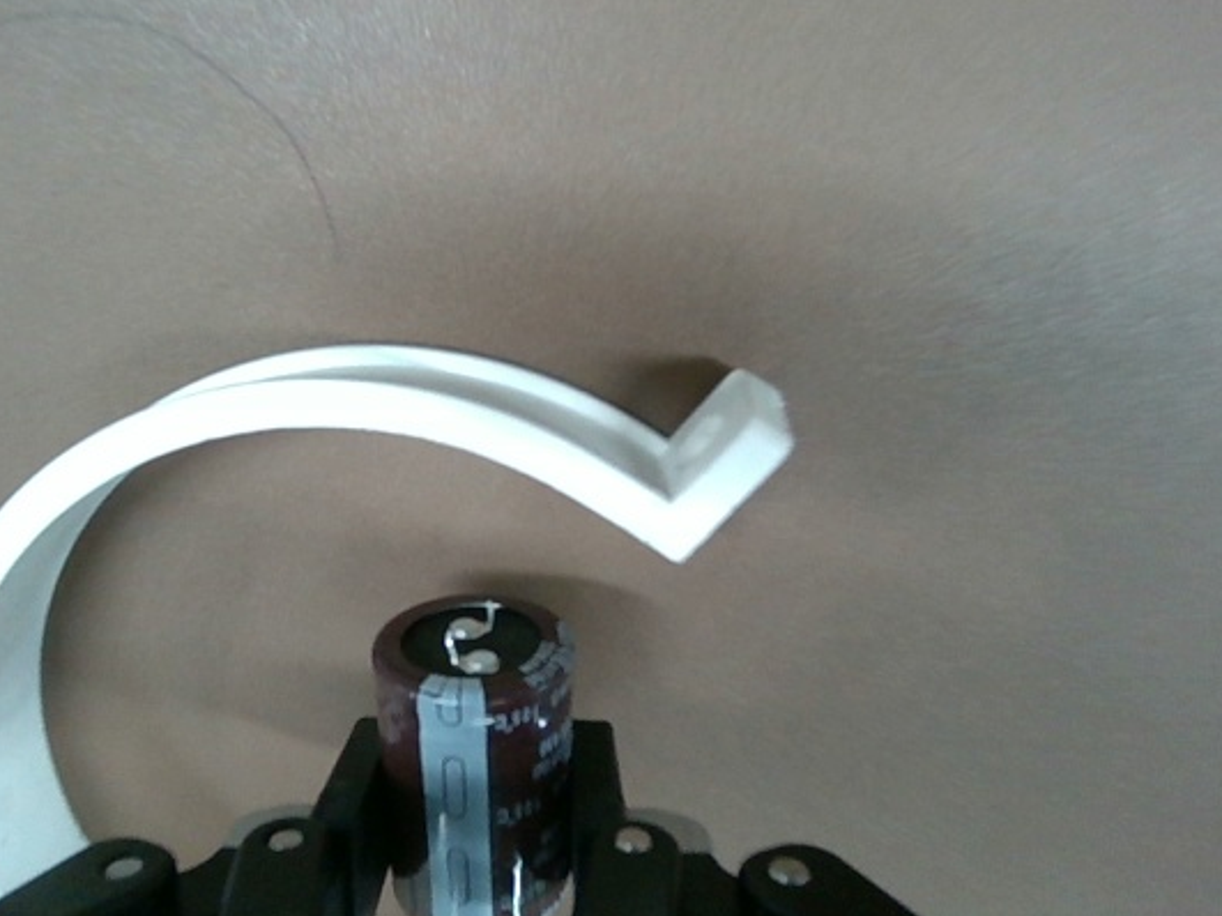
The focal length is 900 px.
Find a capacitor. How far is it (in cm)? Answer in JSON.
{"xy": [470, 668], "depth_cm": 13.1}
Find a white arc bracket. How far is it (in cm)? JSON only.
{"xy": [5, 822], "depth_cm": 16.8}
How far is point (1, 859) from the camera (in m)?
0.166
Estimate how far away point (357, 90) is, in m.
0.137
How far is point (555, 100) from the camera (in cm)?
13.6
